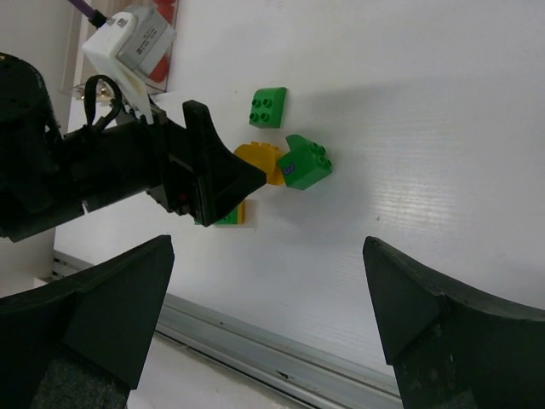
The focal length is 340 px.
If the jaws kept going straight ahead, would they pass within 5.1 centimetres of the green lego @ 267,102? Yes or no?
no
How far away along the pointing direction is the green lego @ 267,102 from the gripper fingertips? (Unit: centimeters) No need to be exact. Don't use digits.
twenty-four centimetres
